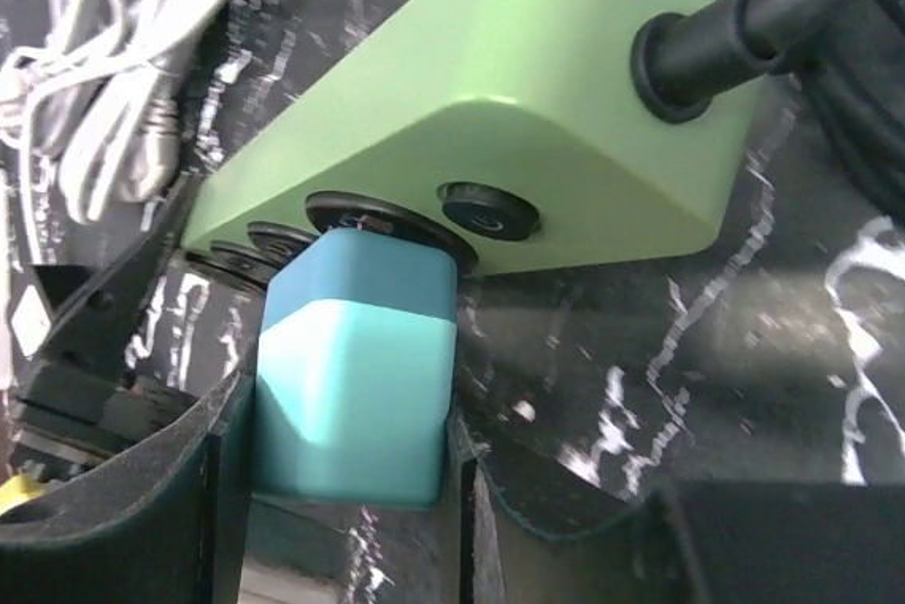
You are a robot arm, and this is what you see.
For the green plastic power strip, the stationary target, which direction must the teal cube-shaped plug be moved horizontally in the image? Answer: right
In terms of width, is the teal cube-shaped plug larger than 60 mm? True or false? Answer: False.
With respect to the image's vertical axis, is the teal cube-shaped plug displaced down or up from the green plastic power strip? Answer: down
